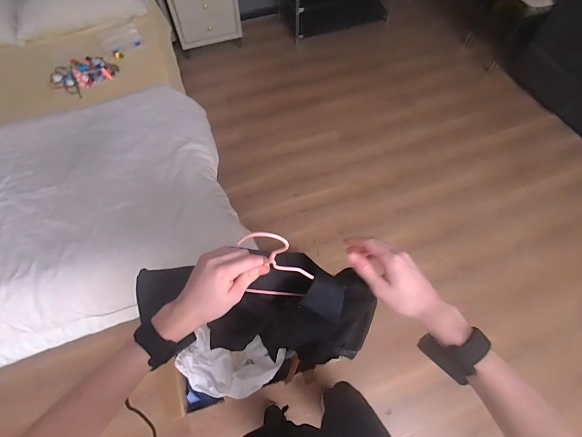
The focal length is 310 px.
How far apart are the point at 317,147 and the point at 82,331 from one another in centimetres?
169.6

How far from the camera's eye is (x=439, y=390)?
130.4cm

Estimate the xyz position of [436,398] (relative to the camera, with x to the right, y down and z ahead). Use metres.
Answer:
(0.614, 0.762, 1.306)

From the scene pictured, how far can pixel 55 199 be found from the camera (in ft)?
4.07

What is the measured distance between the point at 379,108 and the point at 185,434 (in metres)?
2.45

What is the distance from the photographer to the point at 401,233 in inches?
70.78

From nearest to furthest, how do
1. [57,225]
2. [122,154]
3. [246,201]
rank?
1. [57,225]
2. [122,154]
3. [246,201]

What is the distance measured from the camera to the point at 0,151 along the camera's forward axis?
139.2 centimetres

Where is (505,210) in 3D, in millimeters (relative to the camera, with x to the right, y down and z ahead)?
(1409, -53, 2028)

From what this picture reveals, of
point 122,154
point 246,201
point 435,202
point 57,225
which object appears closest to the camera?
point 57,225

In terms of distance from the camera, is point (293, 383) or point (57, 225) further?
point (293, 383)

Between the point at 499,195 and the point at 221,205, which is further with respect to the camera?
the point at 499,195

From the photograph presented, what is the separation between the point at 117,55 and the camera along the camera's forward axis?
1.82 meters

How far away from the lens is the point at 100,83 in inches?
67.06

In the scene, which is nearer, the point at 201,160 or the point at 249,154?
the point at 201,160

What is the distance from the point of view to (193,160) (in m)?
1.35

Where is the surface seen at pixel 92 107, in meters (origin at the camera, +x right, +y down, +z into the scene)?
(-1.039, -0.579, 1.616)

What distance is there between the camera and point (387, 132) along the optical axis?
2300 mm

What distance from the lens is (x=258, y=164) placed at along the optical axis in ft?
6.39

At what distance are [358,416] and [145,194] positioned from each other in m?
1.05

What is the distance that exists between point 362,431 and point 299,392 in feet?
2.55

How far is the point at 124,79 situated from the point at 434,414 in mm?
2274

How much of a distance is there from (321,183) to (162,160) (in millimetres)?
984
